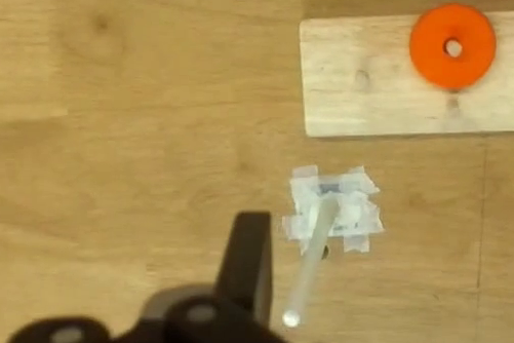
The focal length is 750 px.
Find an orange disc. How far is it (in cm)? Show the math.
Location: (452, 37)
Edge pixels: (433, 84), (471, 7)
Size in the image = sqrt((471 - 433)^2 + (84 - 7)^2) = 86 px
Physical size ≈ 3.7 cm
Depth = focal length * physical size / size in the image = 750 * 3.7 / 86 = 32.3 cm
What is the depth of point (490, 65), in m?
0.340
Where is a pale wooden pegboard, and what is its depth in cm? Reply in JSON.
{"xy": [370, 99], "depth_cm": 35.7}
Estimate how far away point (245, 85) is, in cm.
36.4
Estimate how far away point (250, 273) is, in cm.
13.0
